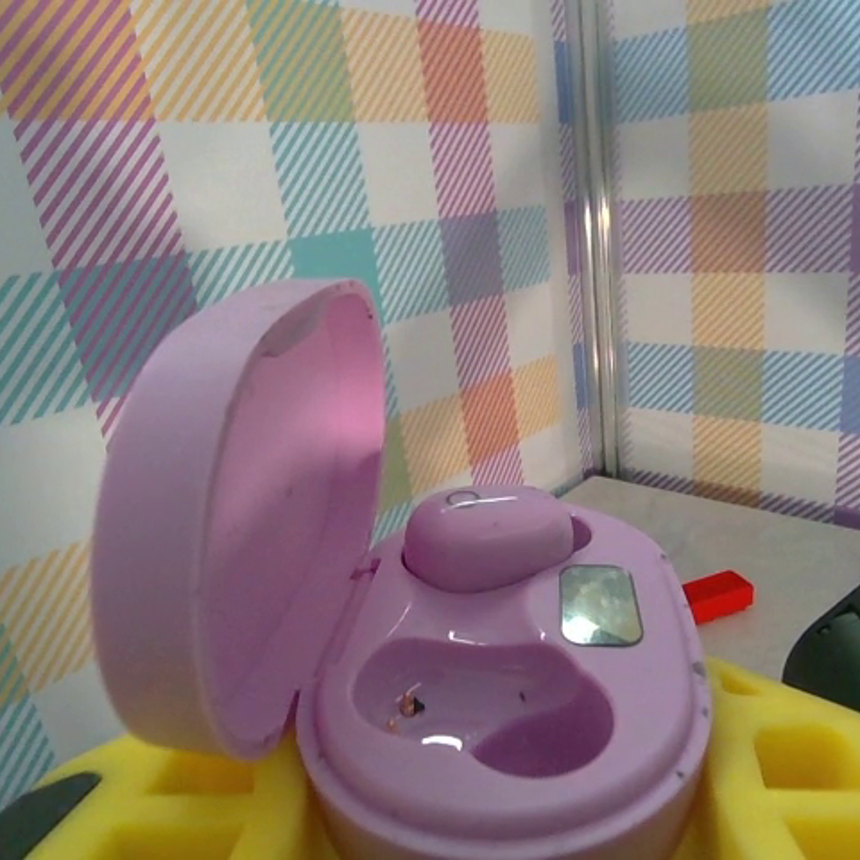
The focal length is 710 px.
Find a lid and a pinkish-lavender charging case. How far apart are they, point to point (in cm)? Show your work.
Lid: pixel (237, 506), depth ≈ 6.9 cm
Pinkish-lavender charging case: pixel (484, 676), depth ≈ 7.0 cm
Offset across the image ≈ 3.0 cm
Depth offset = 7.0 - 6.9 = 0.1 cm
Total distance = √(offset across the image² + depth offset²) = √(3.0² + 0.1²) = 3.0 cm
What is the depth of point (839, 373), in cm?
76.4
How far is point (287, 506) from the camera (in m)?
0.082
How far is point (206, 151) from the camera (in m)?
0.508
